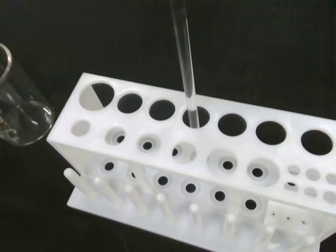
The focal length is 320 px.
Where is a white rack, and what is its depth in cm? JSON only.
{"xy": [210, 173], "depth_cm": 22.5}
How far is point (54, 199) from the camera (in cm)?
32.4
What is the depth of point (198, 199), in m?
0.301
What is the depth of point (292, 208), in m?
0.276
